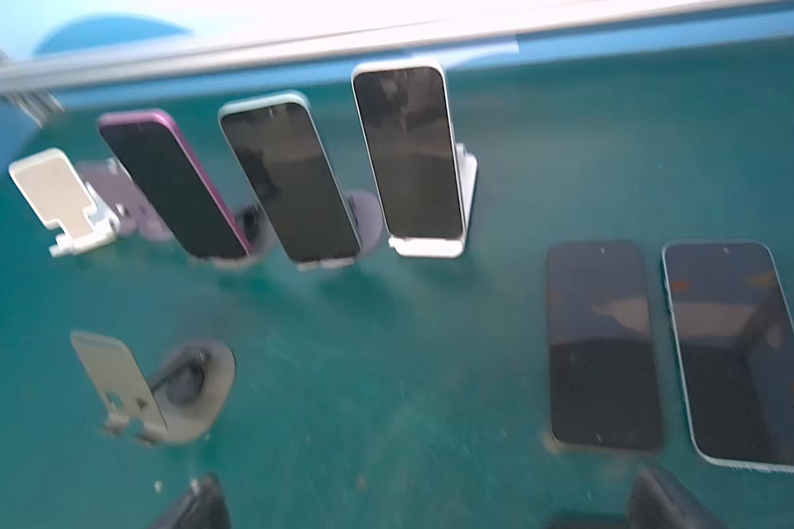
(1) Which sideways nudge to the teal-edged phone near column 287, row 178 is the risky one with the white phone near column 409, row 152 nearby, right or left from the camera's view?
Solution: right
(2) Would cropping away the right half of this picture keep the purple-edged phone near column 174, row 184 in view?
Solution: yes
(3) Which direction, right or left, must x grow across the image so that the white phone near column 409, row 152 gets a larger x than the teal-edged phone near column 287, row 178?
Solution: right
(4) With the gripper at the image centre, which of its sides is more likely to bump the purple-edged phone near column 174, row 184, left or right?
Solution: left
